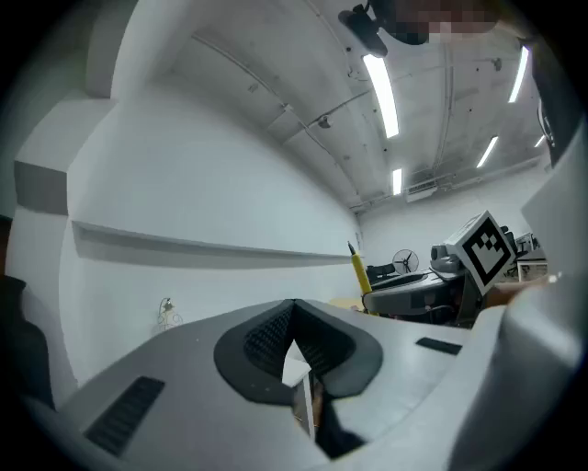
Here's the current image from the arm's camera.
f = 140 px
Between the surface at (398, 129) and the surface at (298, 236), the distance is 1.89 m.
The camera is separated from the surface at (216, 128) by 0.98 m.
The range from the camera to the surface at (298, 236) is 1.50 m.
The surface at (408, 232) is at a depth of 3.14 m.
